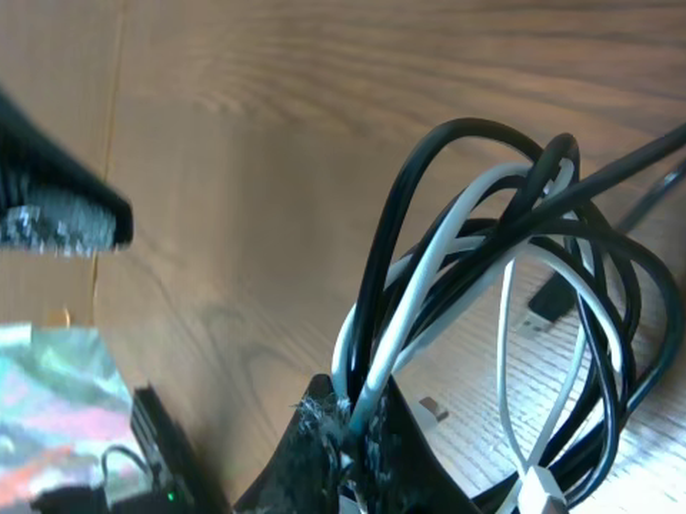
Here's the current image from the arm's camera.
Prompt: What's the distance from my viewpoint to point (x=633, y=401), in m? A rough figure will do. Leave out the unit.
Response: 0.17

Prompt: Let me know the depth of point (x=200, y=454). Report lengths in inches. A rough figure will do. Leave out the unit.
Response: 20

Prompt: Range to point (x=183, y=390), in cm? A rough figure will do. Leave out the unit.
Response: 55

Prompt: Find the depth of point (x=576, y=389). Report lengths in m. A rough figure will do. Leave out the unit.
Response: 0.20

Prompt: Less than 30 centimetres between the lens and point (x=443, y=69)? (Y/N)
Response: Y

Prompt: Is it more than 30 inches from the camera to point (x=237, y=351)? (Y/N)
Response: N

